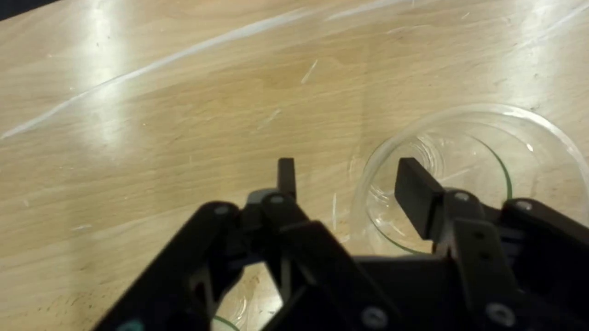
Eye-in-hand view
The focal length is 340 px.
Measured from the camera, the spot at pixel (126, 176) is 0.24 metres away.
The spot at pixel (441, 16) is at a depth of 0.21 metres.
Relative to the camera, the spot at pixel (17, 78) sits at a depth of 0.24 metres.
From the viewpoint of this photo, the spot at pixel (433, 162) is 0.22 metres away.
The estimated distance from the spot at pixel (433, 162) to the spot at pixel (368, 139) is 0.04 metres.
